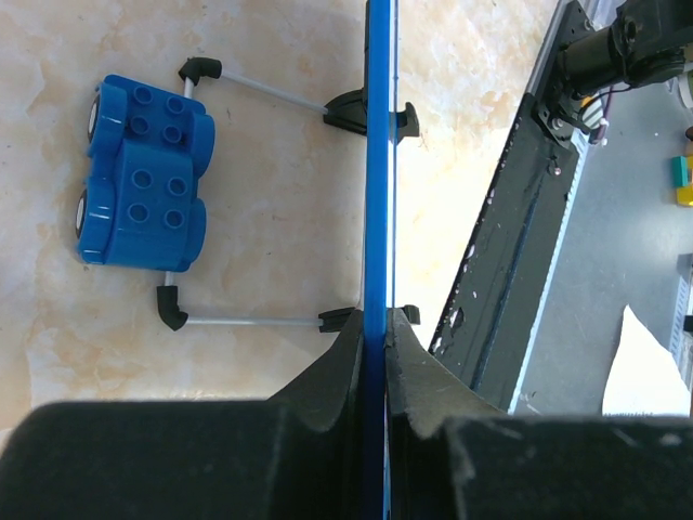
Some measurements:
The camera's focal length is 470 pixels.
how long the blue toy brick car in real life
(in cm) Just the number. 9.3
